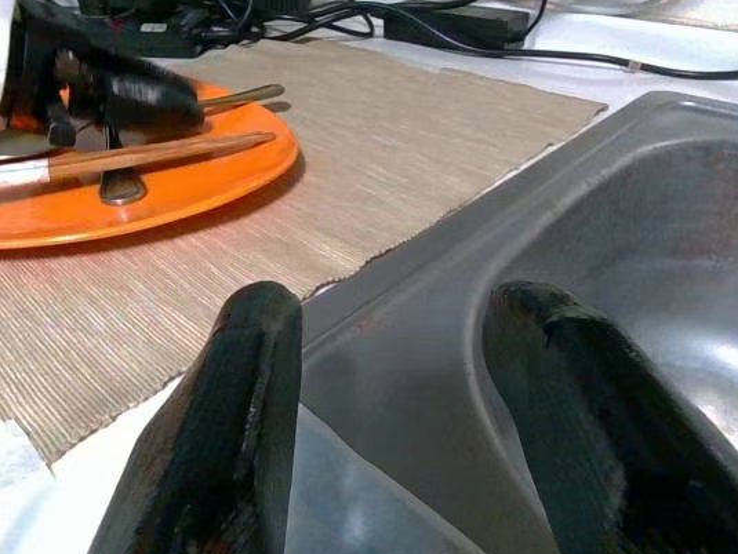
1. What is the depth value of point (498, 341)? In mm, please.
102 mm
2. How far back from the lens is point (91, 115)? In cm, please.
28 cm
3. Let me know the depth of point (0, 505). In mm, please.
135 mm
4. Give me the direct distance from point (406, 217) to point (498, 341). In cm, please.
17 cm
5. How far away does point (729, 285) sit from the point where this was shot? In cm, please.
40 cm
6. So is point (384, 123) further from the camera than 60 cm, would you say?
No
